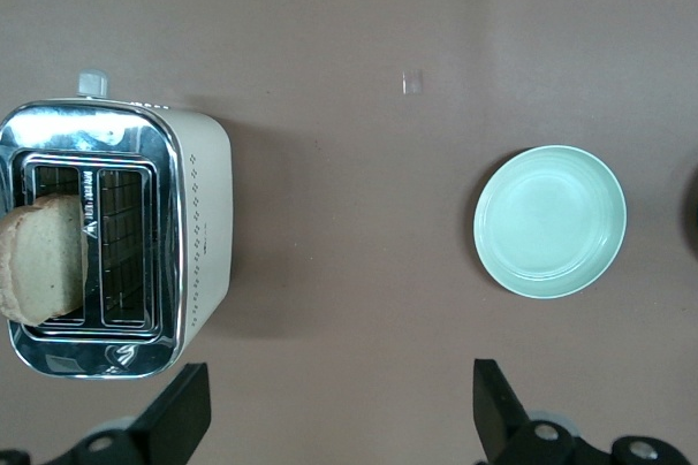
**Question:** Does the toaster come before or after the image centre in a right-to-left scan?
**Answer:** after

**Question:** If the gripper visits the toaster and then comes home, is the outward part of the trip rightward as seen from the wrist camera?
**Answer:** no

